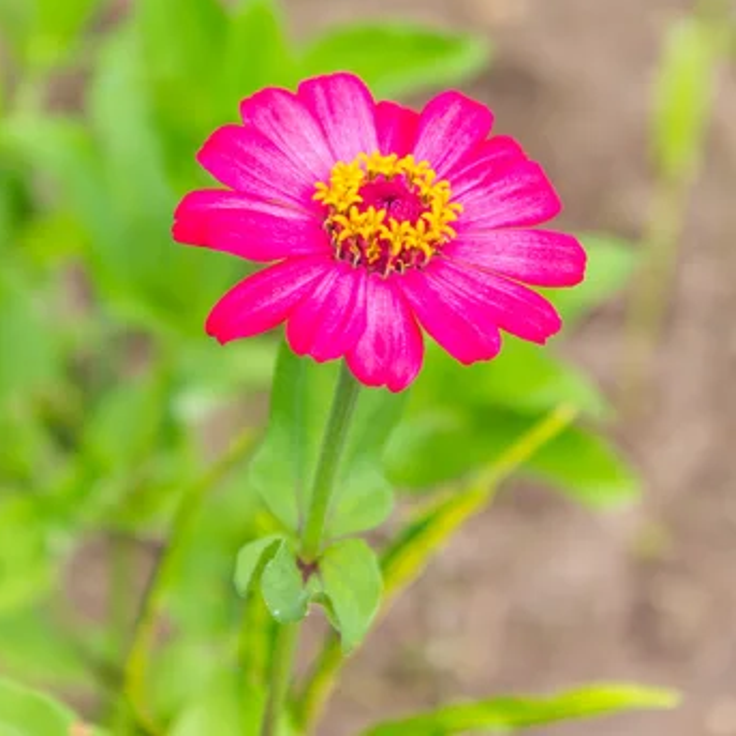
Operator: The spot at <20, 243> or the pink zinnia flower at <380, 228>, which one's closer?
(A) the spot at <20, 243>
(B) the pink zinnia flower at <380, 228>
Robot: B
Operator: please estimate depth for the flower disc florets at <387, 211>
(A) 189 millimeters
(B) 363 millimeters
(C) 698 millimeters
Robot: B
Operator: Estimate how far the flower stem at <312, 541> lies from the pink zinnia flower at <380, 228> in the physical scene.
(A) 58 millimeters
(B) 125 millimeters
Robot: A
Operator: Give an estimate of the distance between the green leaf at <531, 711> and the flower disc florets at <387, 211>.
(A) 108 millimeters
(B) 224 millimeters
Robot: A
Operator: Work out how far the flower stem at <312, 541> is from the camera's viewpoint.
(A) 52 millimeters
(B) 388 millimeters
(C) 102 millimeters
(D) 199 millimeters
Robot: B
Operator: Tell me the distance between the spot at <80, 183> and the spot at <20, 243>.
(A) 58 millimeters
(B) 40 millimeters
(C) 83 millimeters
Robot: A
